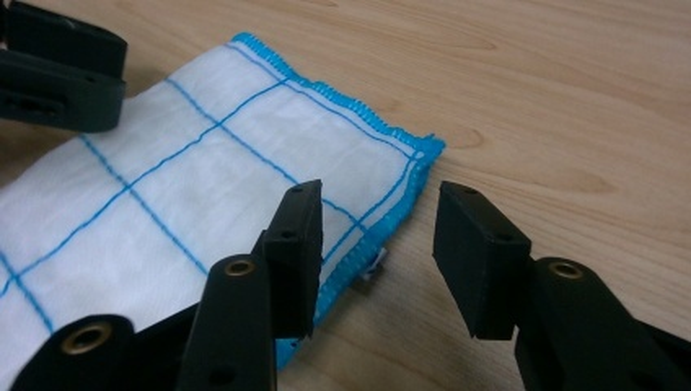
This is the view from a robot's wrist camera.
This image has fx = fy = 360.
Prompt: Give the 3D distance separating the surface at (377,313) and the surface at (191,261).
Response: roughly 7.1 cm

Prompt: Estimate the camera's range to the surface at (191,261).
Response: roughly 13.3 cm

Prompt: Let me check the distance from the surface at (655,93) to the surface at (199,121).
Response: roughly 21.3 cm

